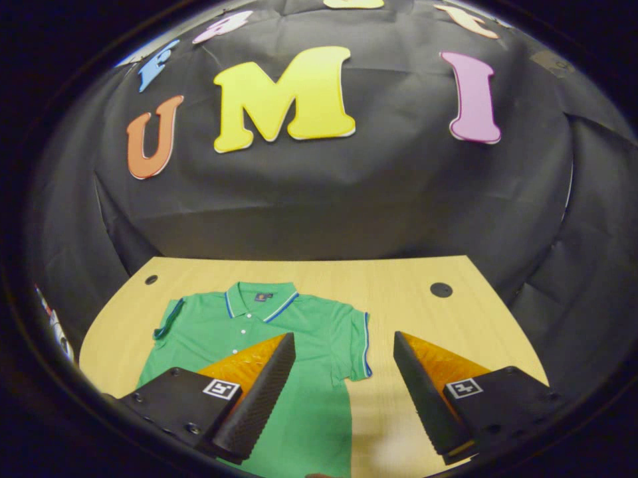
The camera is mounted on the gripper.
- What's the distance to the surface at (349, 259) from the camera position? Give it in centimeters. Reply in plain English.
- Measured from the camera, the surface at (349, 259) is 58.7 cm away.
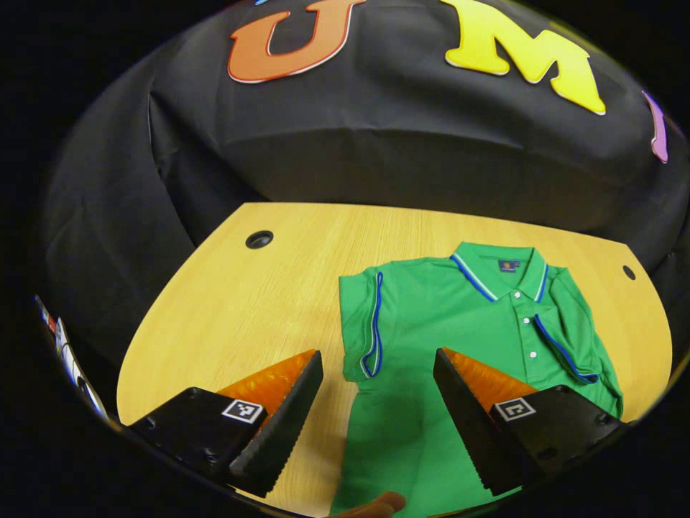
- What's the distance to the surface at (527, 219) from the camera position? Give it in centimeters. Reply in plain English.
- Measured from the camera, the surface at (527, 219) is 36.7 cm away.
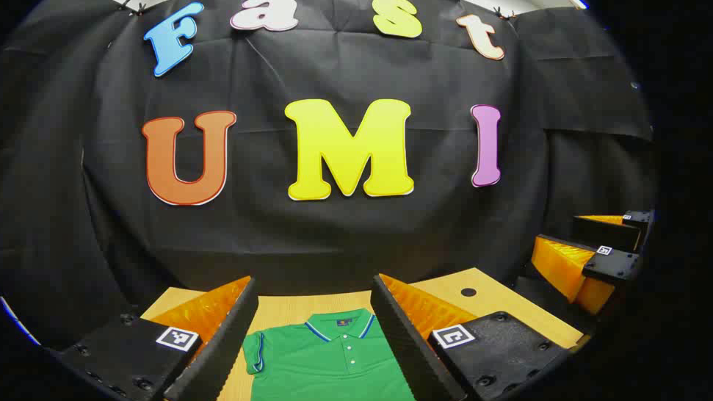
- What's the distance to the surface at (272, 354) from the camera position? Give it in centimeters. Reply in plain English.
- Measured from the camera, the surface at (272, 354) is 38.9 cm away.
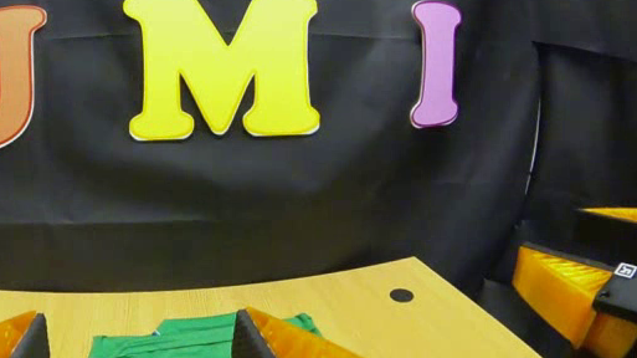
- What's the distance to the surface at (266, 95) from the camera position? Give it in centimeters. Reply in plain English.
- Measured from the camera, the surface at (266, 95) is 70.2 cm away.
